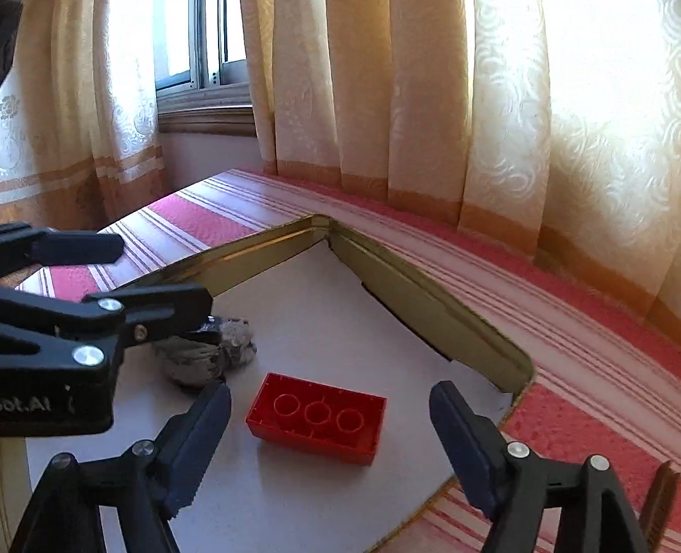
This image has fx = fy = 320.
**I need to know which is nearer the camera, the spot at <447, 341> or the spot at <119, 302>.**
spot at <119, 302>

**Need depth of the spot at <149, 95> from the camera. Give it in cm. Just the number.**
59.2

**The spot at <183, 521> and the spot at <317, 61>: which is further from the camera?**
spot at <317, 61>

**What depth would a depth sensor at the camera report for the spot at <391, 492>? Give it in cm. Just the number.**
12.5

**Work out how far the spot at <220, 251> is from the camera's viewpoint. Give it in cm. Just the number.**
21.0

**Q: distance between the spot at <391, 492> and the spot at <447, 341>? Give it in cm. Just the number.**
9.9

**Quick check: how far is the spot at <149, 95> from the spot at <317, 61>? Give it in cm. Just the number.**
57.6

